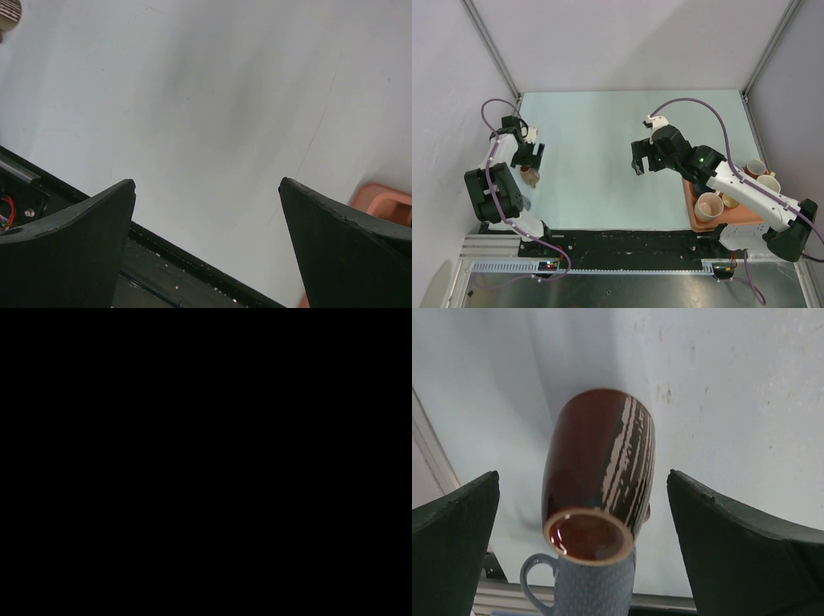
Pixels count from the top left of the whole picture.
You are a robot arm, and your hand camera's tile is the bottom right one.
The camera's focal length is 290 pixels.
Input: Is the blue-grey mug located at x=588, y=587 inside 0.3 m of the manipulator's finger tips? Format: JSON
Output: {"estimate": true}
